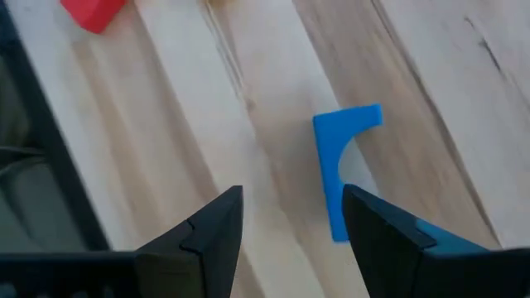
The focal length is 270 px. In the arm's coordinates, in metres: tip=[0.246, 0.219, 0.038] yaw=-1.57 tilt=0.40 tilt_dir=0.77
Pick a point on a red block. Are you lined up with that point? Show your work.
Red block: at (93, 12)
Spot straight below the gripper: (312, 174)
Offset right in the picture ≈ -0.134 m
Offset up in the picture ≈ 0.097 m
Picture right, in the arm's axes = (cos(yaw), sin(yaw)) = (cos(-1.57), sin(-1.57)) = (0.001, -1.000)
Picture up, in the arm's axes = (-sin(yaw), cos(yaw)) = (1.000, 0.001)
Move = offset right × picture right + offset up × picture up = -0.134 × (0.001, -1.000) + 0.097 × (1.000, 0.001) = (0.097, 0.134) m
New position = tip + move = (0.246, 0.219) + (0.097, 0.134) = (0.343, 0.353) m
Distance to move = √(0.097² + 0.134²) = 0.165 m
Lined up (within 0.02 m)? 0.165 ≥ 0.02, so no
